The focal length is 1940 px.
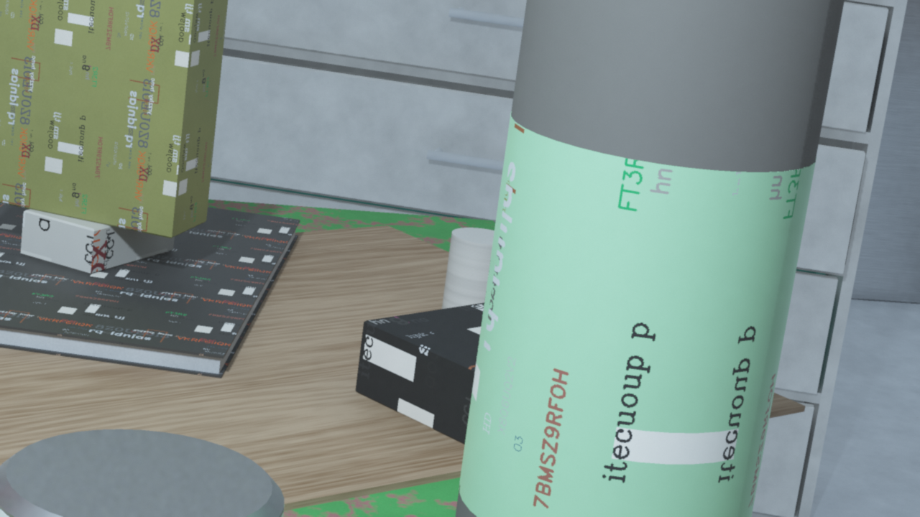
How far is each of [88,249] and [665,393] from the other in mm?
383

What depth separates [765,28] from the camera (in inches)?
19.97

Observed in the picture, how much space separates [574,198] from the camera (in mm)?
524

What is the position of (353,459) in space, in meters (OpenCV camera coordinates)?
(-0.038, 0.073, 0.698)

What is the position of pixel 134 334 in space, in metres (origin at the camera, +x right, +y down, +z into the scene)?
(-0.130, 0.030, 0.774)

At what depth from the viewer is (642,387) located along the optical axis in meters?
0.529

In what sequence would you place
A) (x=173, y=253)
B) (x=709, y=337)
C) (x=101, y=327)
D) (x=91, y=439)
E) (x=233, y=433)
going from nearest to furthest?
(x=709, y=337) < (x=91, y=439) < (x=233, y=433) < (x=101, y=327) < (x=173, y=253)

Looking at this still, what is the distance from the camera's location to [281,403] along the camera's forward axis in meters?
0.745

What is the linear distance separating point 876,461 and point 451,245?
1.898 m

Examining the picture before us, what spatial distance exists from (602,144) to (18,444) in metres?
0.263

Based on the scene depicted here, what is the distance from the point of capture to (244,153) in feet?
7.584

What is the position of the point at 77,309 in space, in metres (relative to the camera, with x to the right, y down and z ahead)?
(-0.157, 0.021, 0.795)

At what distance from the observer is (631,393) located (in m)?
0.530

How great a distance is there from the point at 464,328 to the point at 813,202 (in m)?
1.534

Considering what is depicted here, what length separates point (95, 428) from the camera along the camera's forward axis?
695 millimetres

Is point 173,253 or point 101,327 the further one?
point 173,253

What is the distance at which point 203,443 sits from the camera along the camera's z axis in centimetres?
59.8

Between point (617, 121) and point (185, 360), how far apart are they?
303mm

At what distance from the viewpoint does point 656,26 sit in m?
0.505

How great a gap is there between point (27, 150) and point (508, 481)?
38.0 centimetres

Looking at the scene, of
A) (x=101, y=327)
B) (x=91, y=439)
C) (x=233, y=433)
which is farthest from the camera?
(x=101, y=327)

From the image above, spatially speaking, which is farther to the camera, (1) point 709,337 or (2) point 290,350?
(2) point 290,350
